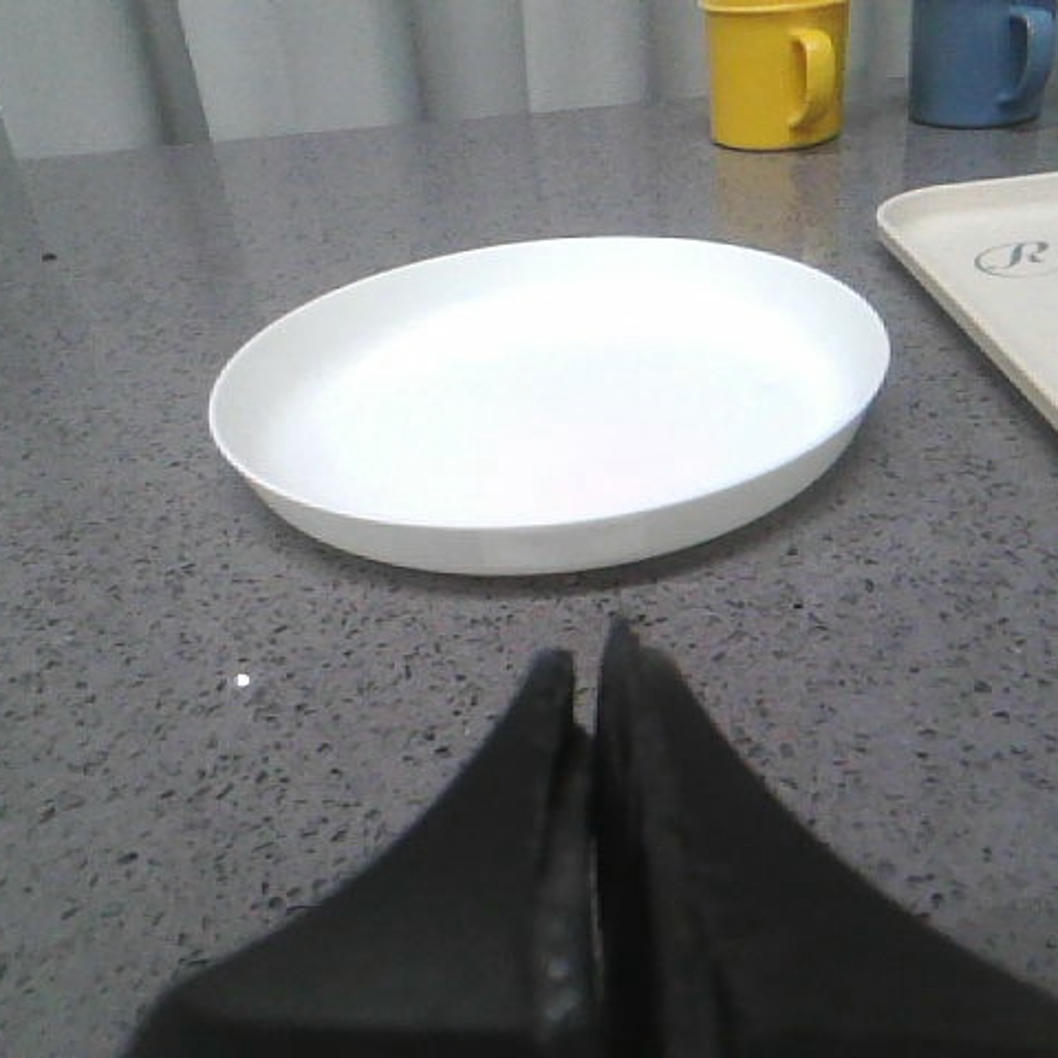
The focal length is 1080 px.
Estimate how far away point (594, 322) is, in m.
0.366
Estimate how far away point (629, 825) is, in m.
0.090
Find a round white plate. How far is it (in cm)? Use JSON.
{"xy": [552, 400], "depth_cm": 32.0}
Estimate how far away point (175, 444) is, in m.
0.318
